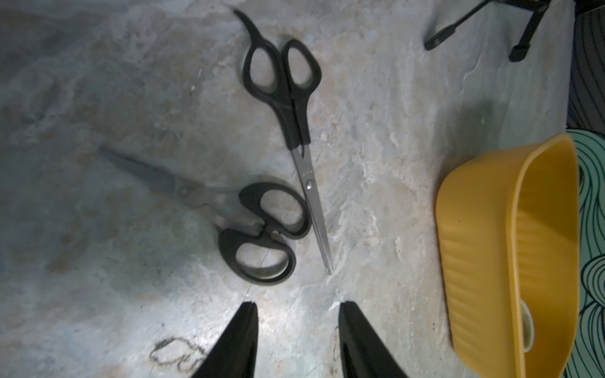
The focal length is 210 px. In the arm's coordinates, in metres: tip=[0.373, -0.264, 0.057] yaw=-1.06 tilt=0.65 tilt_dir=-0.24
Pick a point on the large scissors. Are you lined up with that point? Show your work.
Large scissors: pixel (286, 97)
Spot straight below the gripper: (267, 277)
Gap right in the picture ≈ 0.013 m
Gap up in the picture ≈ 0.106 m
Picture right, in the arm's axes = (cos(yaw), sin(yaw)) = (cos(-1.06), sin(-1.06)) = (0.489, -0.872)
Picture up, in the arm's axes = (-sin(yaw), cos(yaw)) = (0.872, 0.489)
Move = gap right · picture right + gap up · picture up = 0.013 · (0.489, -0.872) + 0.106 · (0.872, 0.489) = (0.099, 0.040) m
Target = tip + move = (0.373, -0.264) + (0.099, 0.040) = (0.472, -0.224) m
Length of the move = √(0.099² + 0.040²) = 0.107 m
Lined up (within 0.02 m)? 0.107 ≥ 0.02, so no
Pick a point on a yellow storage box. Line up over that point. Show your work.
Yellow storage box: pixel (507, 209)
Spot straight below the gripper: (267, 277)
Gap right in the picture ≈ 0.177 m
Gap up in the picture ≈ 0.036 m
Picture right, in the arm's axes = (cos(yaw), sin(yaw)) = (cos(-1.06), sin(-1.06)) = (0.489, -0.872)
Picture up, in the arm's axes = (-sin(yaw), cos(yaw)) = (0.872, 0.489)
Move = gap right · picture right + gap up · picture up = 0.177 · (0.489, -0.872) + 0.036 · (0.872, 0.489) = (0.118, -0.137) m
Target = tip + move = (0.373, -0.264) + (0.118, -0.137) = (0.491, -0.401) m
Length of the move = √(0.118² + (-0.137)²) = 0.181 m
Lined up before moving (within 0.02 m)? 0.181 ≥ 0.02, so no
